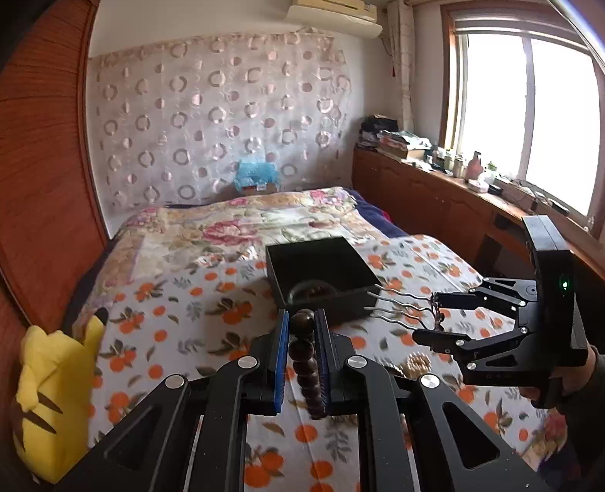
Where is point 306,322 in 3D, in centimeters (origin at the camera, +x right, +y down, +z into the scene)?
(0.2, 3.7, 11.0)

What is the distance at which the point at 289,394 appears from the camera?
21.1 cm

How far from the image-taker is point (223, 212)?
1.27 m

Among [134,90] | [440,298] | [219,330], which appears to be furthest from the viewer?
[134,90]

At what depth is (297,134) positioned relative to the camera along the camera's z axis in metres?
1.96

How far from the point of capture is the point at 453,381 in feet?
0.69

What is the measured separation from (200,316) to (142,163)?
1940 mm

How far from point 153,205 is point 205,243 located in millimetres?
1247

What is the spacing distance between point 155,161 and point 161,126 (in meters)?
0.30

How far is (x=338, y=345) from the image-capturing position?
0.292ft

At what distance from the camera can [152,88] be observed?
4.266 feet

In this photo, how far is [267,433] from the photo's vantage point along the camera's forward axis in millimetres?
172

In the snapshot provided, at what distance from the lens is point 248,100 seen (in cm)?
167.3

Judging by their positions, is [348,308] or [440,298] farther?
[348,308]

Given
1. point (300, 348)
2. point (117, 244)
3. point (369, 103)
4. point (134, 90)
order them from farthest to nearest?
point (369, 103) > point (134, 90) > point (117, 244) > point (300, 348)

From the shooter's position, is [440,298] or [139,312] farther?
[139,312]

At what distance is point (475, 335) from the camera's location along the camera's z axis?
269 mm

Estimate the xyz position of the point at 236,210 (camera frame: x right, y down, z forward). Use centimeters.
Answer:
(-37.0, -20.3, 129.4)

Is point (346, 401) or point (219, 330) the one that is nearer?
point (346, 401)

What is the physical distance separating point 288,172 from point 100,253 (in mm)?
1673

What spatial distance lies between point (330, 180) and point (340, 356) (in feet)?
7.57

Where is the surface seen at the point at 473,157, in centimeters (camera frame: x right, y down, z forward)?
(117.8, -62.6, 124.3)

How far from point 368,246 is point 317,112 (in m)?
1.86
